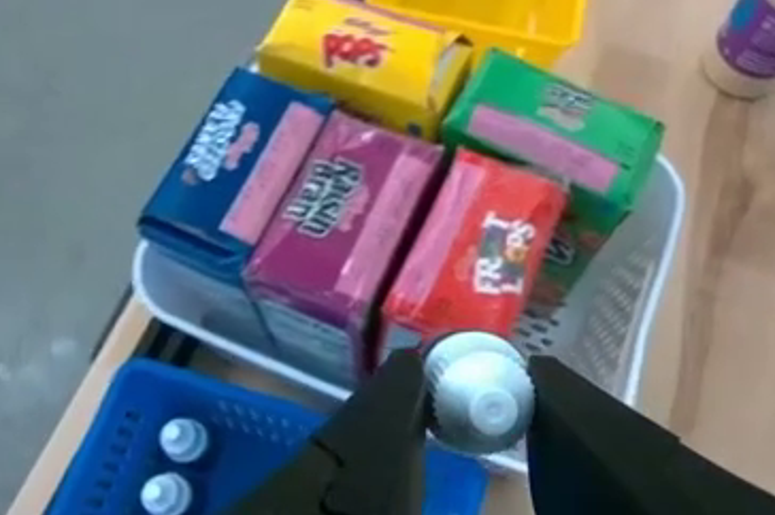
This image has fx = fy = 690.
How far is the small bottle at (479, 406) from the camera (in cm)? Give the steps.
Physical span ≈ 1.8 cm
Edges: (479, 333), (479, 454)
Span in the image = 454 - 333 = 121 px
Distance from the camera = focal length · physical span / span in the image = 690 · 1.8 / 121 = 10.3 cm
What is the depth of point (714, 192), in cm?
38.5
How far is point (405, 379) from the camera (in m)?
0.09
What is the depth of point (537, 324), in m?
0.34
